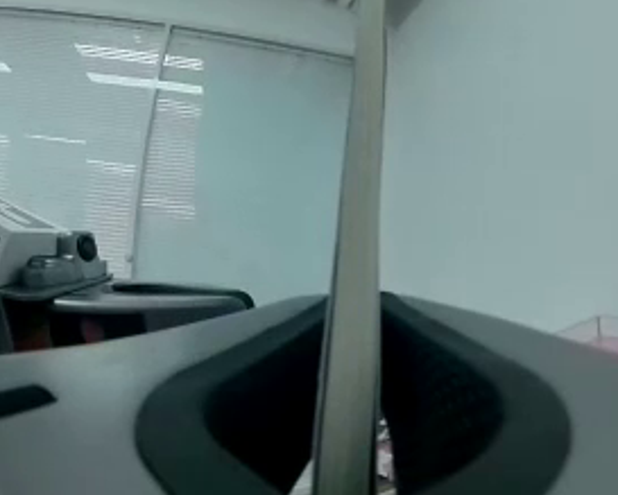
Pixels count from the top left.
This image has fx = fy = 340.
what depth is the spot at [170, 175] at Maybe 148 cm.
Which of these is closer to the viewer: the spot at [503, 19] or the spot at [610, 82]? The spot at [610, 82], it seems.
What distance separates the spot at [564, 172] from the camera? Looks like 84 cm.
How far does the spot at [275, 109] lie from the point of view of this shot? The depth is 156 cm.
